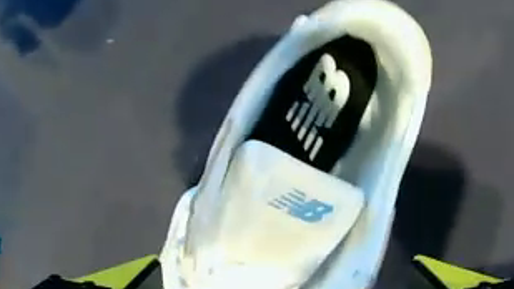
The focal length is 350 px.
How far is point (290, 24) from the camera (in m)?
0.246
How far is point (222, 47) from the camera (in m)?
0.248
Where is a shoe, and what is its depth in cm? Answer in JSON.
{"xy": [278, 236], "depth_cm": 15.3}
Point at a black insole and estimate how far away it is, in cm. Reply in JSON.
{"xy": [311, 117], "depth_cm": 20.8}
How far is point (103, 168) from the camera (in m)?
0.254
